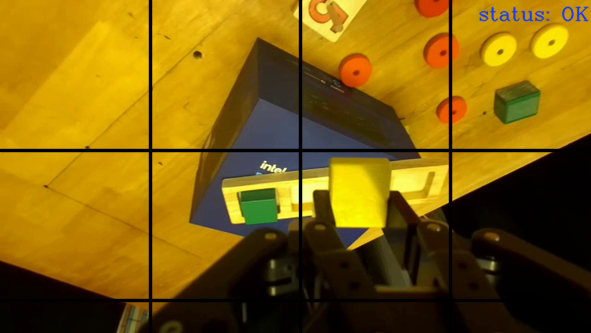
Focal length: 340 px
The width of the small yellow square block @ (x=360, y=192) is 1 in.
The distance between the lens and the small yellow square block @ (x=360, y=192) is 6 in.
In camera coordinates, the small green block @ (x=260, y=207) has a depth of 12 in.
